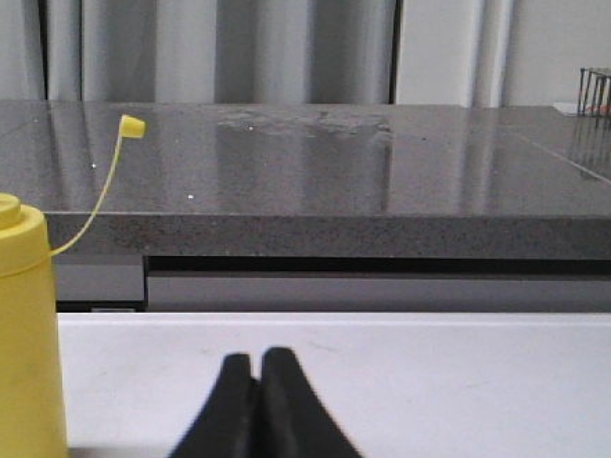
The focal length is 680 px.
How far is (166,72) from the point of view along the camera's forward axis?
118.7cm

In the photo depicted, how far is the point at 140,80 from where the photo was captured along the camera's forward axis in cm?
119.1

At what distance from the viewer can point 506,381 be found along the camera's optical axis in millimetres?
523

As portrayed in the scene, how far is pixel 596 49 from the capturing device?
3.845 ft

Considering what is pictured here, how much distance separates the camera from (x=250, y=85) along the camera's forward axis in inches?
48.13

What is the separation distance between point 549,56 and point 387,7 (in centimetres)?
28.3

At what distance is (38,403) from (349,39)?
95.2 centimetres

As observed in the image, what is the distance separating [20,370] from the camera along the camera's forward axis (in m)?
0.338

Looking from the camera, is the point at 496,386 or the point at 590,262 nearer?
the point at 496,386

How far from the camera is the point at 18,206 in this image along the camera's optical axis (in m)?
0.335

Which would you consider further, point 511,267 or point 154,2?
point 154,2

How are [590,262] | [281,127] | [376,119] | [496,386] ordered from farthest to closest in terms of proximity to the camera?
1. [376,119]
2. [281,127]
3. [590,262]
4. [496,386]

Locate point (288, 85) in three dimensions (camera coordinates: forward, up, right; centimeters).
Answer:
(119.3, 25.3, -2.9)

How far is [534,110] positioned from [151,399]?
874mm

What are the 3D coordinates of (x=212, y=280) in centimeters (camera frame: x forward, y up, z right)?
(61.2, -4.6, -8.4)

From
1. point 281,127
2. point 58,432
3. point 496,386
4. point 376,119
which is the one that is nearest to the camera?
point 58,432

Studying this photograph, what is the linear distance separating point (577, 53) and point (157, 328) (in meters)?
0.909

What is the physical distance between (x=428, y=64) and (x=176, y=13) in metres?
0.435

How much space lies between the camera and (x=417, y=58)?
1.158 m

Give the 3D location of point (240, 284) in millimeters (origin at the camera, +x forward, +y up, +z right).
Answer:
(615, -50, -59)

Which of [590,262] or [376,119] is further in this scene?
[376,119]

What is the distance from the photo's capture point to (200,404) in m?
0.477

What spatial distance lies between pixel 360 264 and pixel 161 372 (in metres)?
0.211
